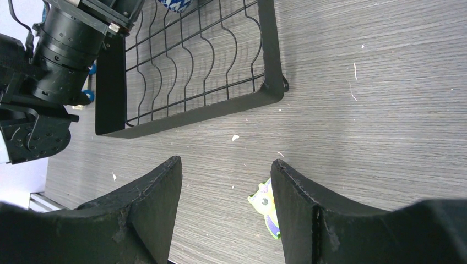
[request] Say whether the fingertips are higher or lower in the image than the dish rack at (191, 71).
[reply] Lower
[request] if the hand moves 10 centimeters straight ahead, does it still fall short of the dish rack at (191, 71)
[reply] Yes
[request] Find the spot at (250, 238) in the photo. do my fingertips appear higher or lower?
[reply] Higher
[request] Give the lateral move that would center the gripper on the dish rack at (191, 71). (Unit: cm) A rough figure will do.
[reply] Left: 5 centimeters
